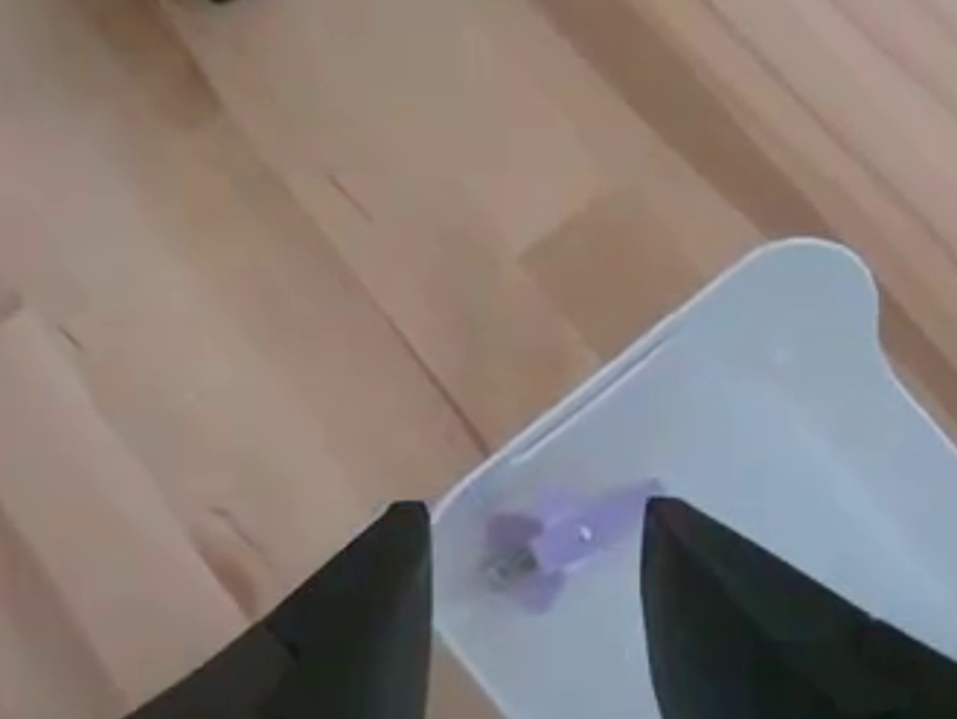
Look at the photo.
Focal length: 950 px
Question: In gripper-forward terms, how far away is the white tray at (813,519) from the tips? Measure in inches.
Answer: About 6.6 inches.

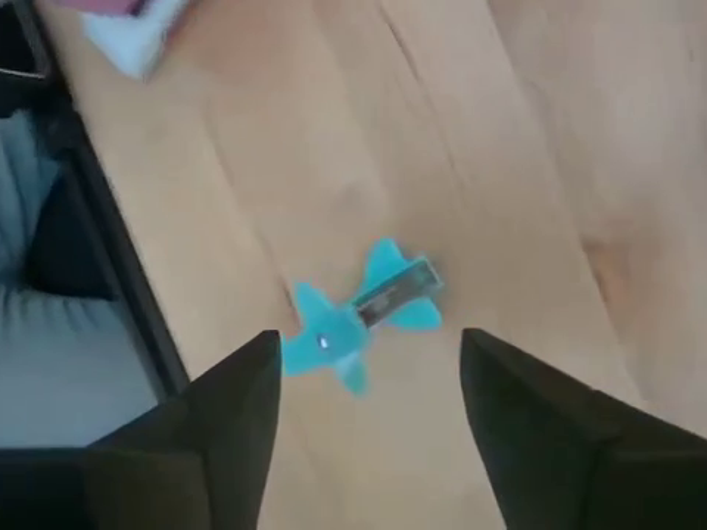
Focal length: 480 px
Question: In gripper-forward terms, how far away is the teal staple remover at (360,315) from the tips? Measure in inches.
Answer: About 1.9 inches.

